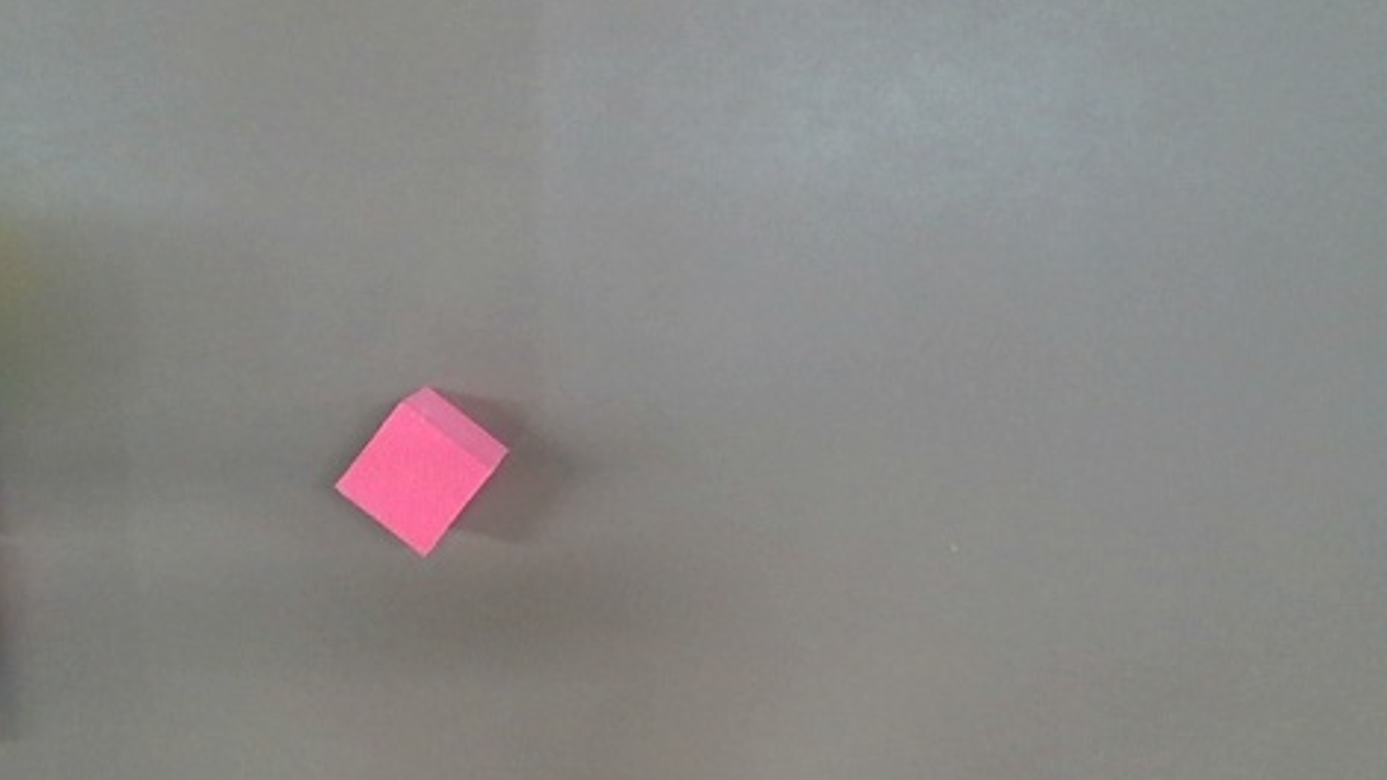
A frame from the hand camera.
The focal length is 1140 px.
Measure the width of the pink block near column 422, row 466 from the image. Around 0.058m
Quick one: depth of the pink block near column 422, row 466? Around 0.596m
